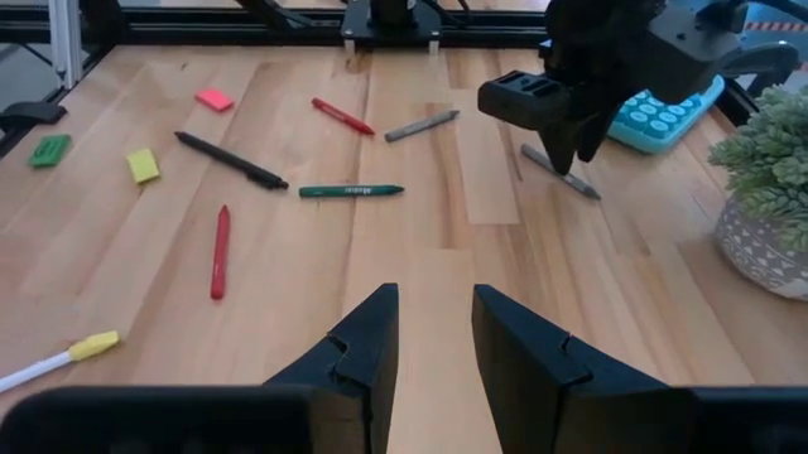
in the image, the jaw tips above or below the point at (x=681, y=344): above
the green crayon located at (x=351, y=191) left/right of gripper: left
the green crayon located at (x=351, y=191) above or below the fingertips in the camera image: above
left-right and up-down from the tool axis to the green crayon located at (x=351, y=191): 5 cm left and 4 cm down
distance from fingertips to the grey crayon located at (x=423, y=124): 33 cm
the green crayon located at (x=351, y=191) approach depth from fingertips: 24 cm
